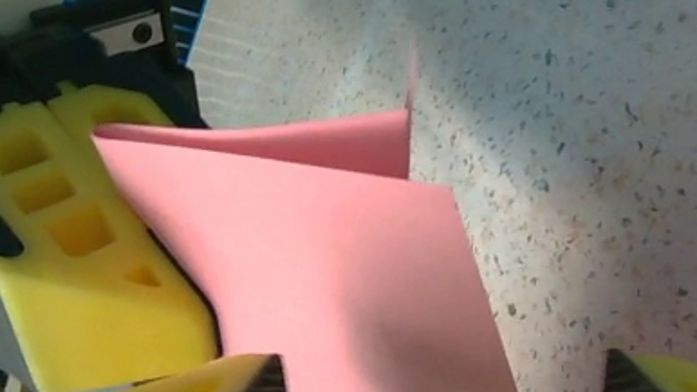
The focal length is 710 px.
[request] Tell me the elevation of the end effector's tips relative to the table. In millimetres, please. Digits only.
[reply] 76
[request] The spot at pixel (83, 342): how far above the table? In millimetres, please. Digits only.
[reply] 112
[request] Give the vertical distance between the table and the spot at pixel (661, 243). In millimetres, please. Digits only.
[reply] 0
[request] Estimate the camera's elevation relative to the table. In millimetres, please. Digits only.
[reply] 130
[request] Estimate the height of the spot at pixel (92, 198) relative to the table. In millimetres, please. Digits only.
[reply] 115
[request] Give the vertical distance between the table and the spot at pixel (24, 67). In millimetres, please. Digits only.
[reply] 132
